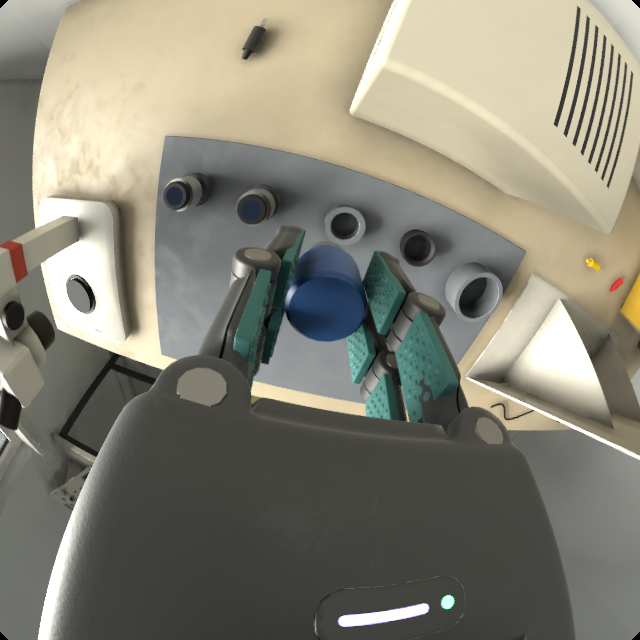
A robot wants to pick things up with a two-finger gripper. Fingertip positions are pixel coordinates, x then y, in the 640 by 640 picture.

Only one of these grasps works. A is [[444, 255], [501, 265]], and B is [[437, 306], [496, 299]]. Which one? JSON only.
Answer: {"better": "B", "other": "slips"}

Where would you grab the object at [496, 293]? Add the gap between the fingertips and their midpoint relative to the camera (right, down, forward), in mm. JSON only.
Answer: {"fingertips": [[446, 313], [494, 263]], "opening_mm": 87, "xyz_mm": [181, -37, 288]}

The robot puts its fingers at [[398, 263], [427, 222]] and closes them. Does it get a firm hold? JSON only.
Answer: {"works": true}

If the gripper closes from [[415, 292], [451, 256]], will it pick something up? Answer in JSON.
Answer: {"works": false, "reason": "misses"}

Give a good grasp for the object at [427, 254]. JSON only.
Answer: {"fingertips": [[396, 264], [434, 226]]}

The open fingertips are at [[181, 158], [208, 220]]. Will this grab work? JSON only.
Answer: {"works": true}

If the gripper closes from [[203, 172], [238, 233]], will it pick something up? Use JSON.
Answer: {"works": false, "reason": "slips"}

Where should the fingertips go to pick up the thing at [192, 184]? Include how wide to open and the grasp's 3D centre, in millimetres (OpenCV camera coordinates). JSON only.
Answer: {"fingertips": [[187, 165], [198, 215]], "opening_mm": 54, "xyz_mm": [-125, -127, 223]}

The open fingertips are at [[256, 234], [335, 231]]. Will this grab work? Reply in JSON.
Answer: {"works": false, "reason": "slips"}

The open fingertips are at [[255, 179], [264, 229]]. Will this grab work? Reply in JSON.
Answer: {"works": true}

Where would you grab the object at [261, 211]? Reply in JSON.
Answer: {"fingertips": [[246, 180], [277, 225]]}

